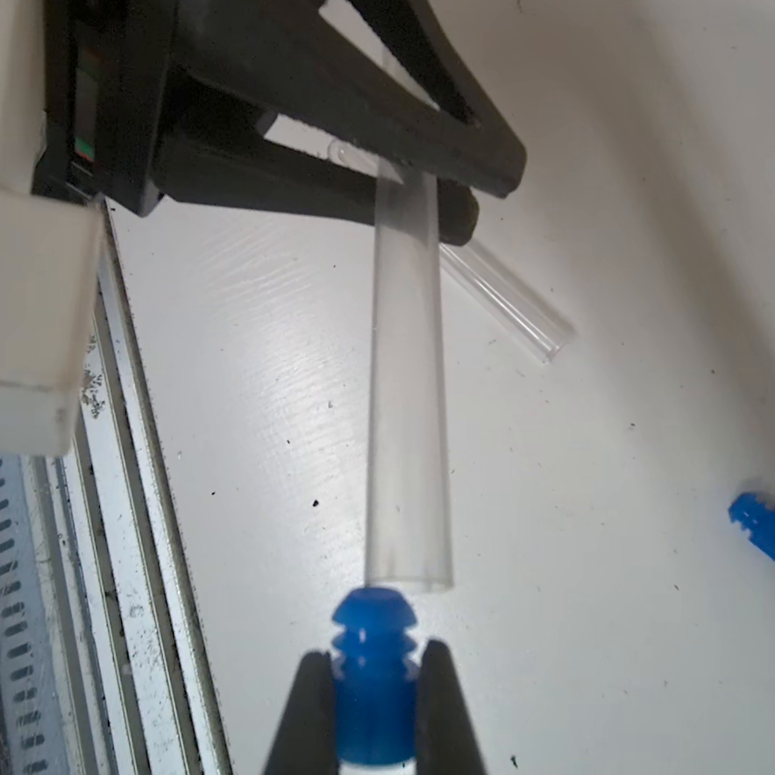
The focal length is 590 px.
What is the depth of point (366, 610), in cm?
9.0
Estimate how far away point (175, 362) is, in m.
0.32
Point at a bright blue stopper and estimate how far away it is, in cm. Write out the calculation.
Location: (375, 674)
Opposite edges: (334, 677), (416, 675)
Size in pixels = √((416 − 334)² + (677 − 675)²) = 82 px
Real size ≈ 1.2 cm
Depth = focal length × real size ÷ size in pixels = 590 × 1.2 ÷ 82 = 8.6 cm
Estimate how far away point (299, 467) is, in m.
0.29
